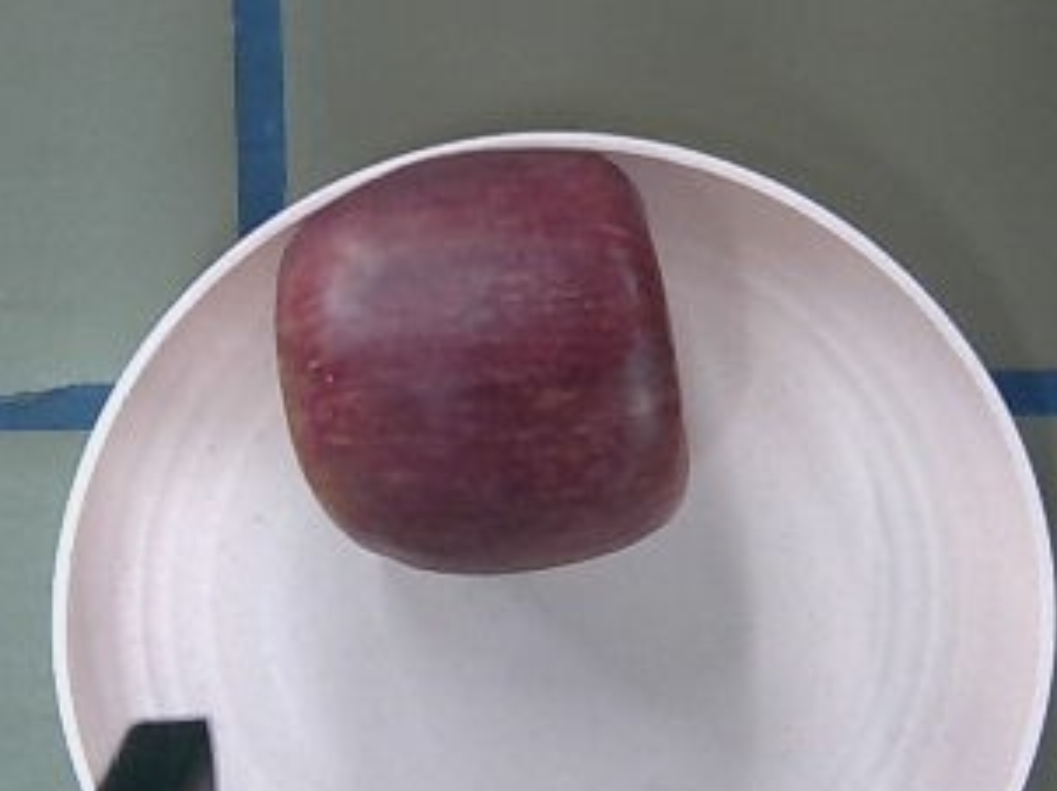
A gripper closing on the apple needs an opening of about 64 millimetres.
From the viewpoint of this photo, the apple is 259 millimetres away.
